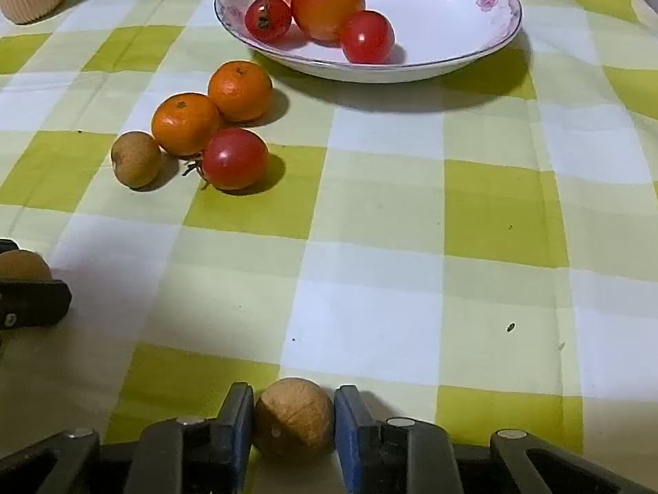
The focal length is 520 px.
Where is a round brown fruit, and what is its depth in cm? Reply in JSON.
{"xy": [294, 418], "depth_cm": 13.5}
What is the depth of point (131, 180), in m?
0.23
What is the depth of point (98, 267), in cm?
21.2
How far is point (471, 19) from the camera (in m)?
0.28
